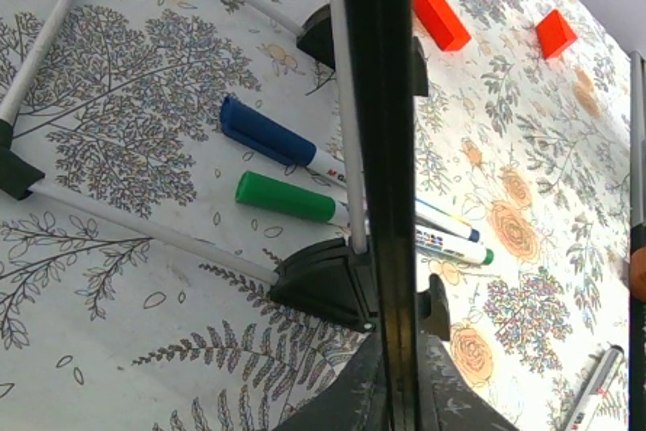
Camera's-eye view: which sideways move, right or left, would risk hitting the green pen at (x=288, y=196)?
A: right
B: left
B

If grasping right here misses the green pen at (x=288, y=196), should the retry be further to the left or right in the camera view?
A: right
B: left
B

